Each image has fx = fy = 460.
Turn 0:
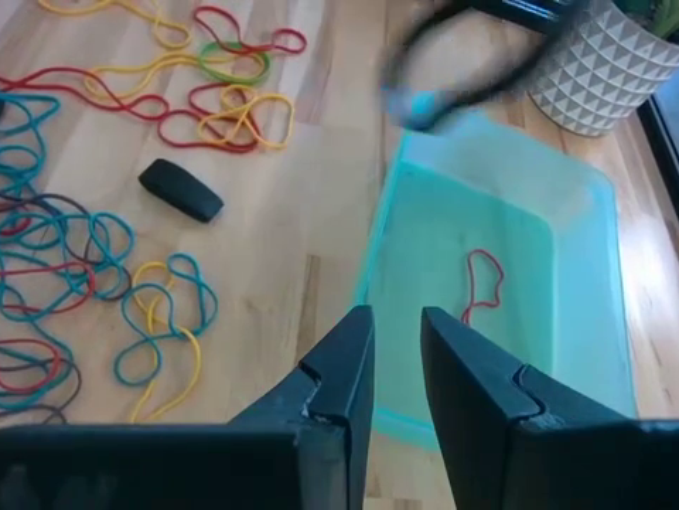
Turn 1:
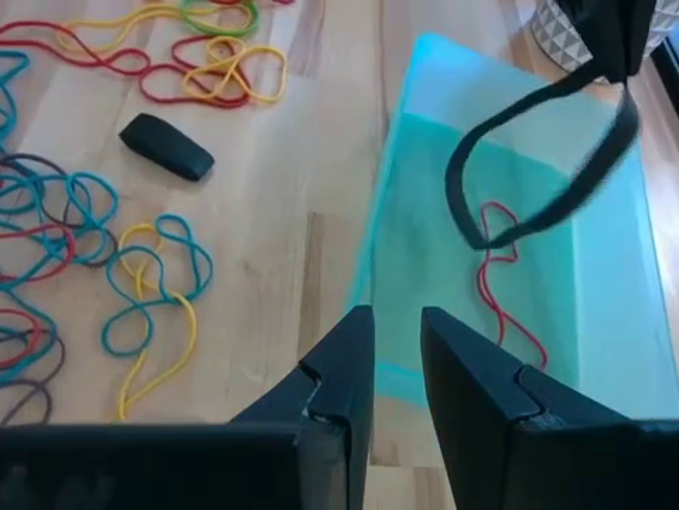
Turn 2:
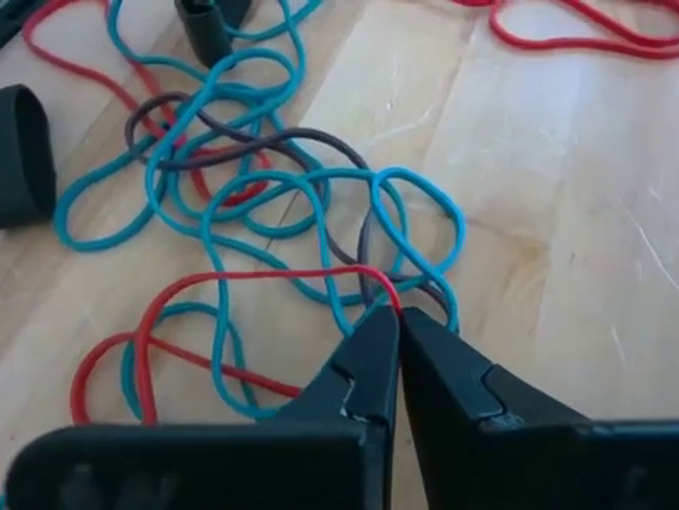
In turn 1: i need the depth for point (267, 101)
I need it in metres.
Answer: 0.349 metres
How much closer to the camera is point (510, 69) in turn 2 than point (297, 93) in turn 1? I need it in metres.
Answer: 0.199 metres
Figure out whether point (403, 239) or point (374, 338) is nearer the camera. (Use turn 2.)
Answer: Point (374, 338)
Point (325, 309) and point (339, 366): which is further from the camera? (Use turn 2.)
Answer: Point (325, 309)
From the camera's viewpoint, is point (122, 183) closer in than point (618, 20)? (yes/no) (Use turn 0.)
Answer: Yes
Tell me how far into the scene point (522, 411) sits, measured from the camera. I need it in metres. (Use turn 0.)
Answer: 0.061 metres
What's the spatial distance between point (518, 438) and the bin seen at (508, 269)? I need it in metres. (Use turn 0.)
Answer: 0.346 metres
